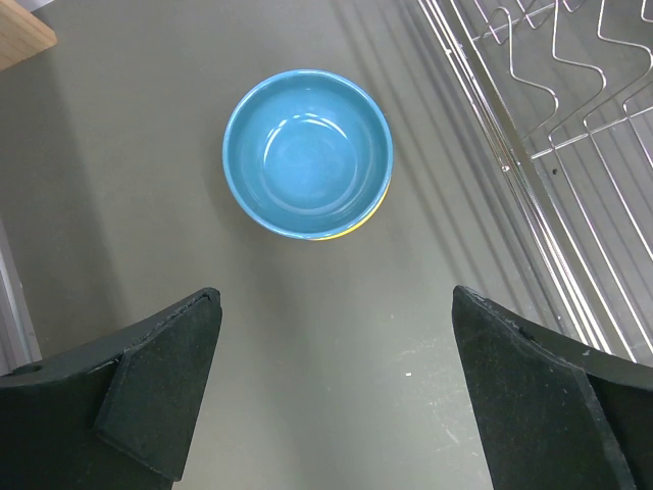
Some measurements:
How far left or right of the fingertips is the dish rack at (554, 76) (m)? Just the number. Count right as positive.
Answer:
0.187
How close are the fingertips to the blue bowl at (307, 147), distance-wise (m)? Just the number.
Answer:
0.191
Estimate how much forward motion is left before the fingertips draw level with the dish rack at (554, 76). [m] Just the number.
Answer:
0.248
